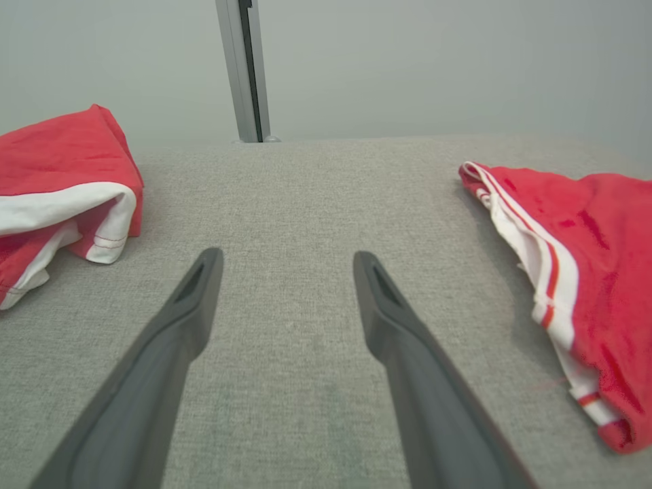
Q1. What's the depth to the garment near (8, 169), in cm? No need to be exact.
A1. 18cm

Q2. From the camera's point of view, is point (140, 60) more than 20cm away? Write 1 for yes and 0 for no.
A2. 1

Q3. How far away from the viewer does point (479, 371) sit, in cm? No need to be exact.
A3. 16cm

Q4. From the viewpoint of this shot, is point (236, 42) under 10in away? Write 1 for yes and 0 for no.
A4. 0

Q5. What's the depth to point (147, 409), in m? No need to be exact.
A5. 0.06m

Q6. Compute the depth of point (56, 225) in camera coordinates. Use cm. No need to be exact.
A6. 18cm

